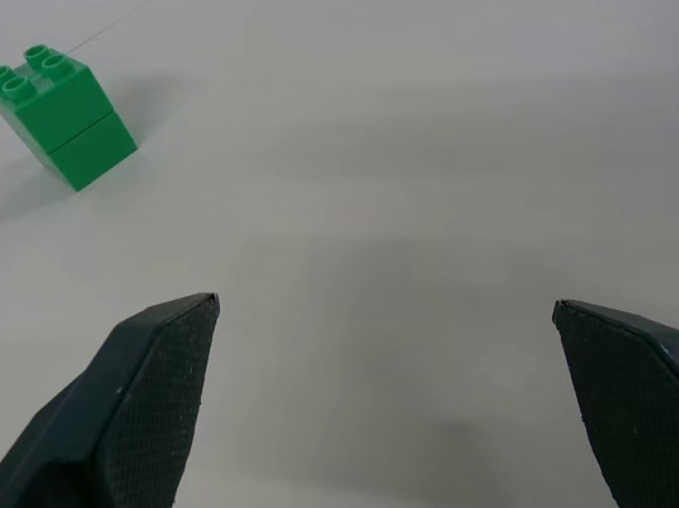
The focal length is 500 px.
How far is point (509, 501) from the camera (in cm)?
10.0
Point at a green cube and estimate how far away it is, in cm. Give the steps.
Location: (57, 114)
Edge pixels: (24, 64), (105, 172)
Apparent size = √((105 - 24)² + (172 - 64)²) = 135 px
Actual size ≈ 5.5 cm
Depth = focal length × actual size / apparent size = 500 × 5.5 / 135 = 20.4 cm
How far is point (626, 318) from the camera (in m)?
0.084
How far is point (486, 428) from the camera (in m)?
0.114
